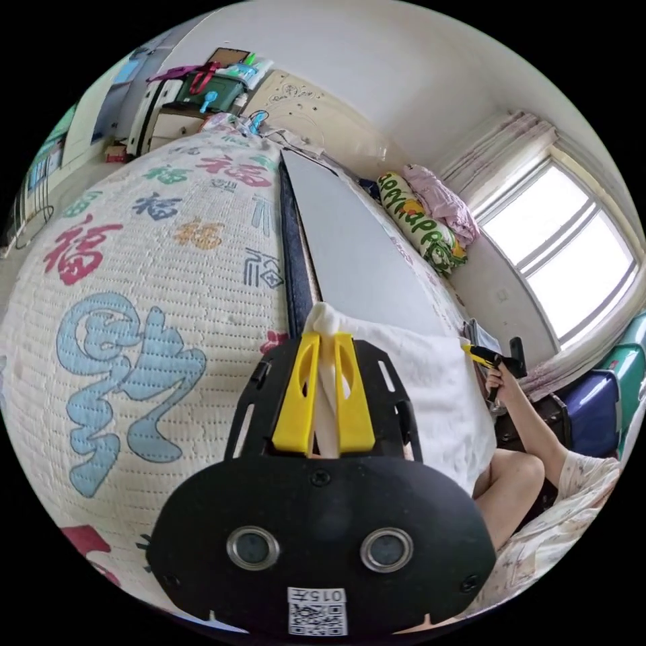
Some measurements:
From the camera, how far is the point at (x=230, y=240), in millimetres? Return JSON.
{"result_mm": 286}
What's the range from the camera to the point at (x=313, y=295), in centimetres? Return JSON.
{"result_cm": 32.8}
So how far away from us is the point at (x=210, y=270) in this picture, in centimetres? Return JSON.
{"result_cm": 23.9}
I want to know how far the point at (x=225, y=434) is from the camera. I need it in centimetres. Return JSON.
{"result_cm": 16.0}
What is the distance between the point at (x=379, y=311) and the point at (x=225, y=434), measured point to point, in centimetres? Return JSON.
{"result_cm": 36.9}
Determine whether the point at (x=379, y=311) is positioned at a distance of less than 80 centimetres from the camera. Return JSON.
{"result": true}
